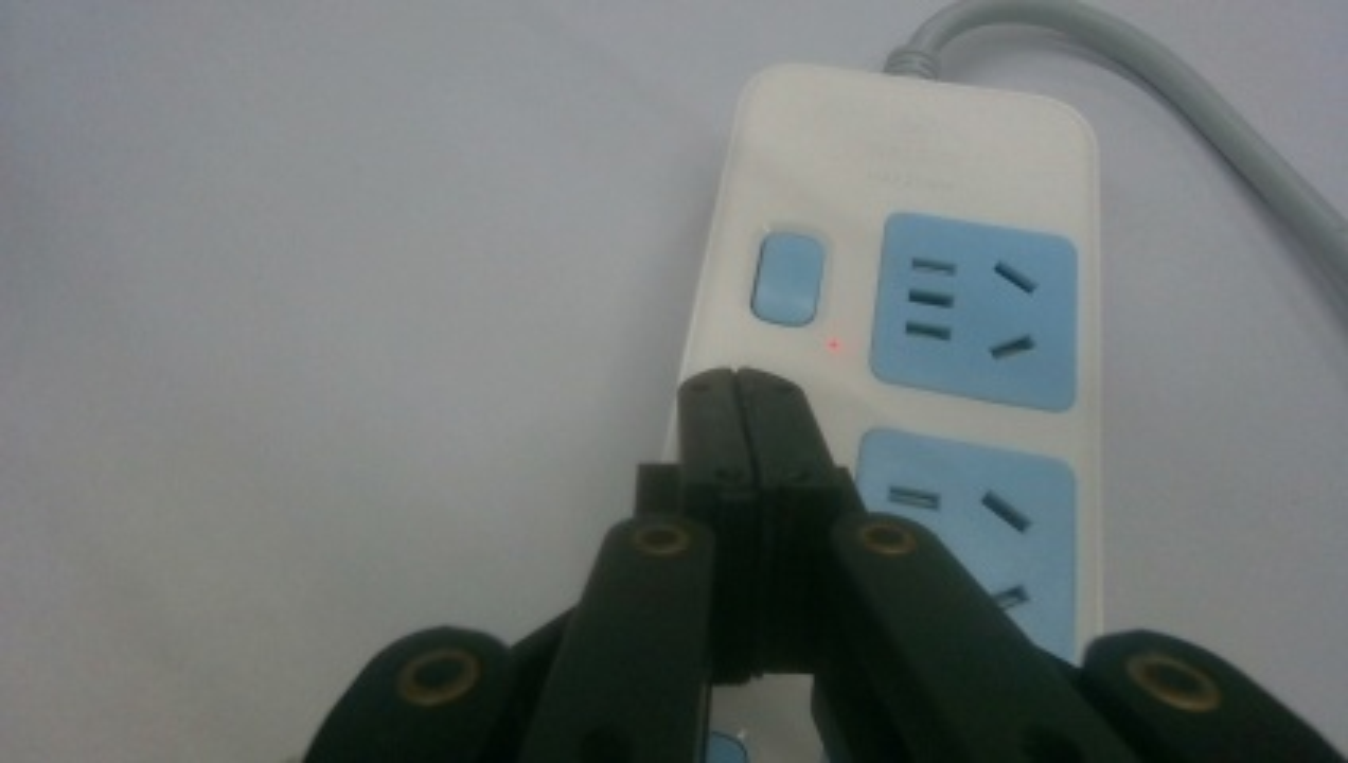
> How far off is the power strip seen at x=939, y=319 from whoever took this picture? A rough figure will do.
12 centimetres
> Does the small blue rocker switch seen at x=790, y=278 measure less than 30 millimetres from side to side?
yes
